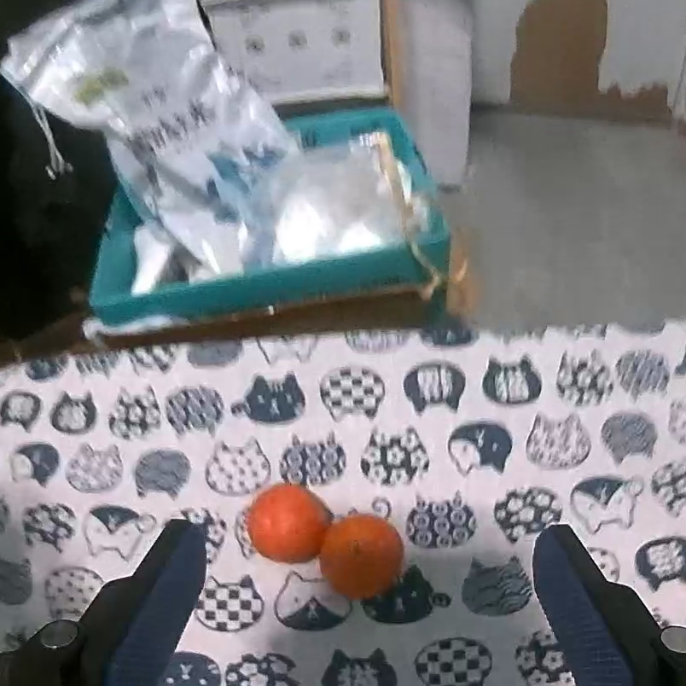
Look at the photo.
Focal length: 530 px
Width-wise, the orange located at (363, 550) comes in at 0.043 m.
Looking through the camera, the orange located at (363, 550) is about 0.261 m away.
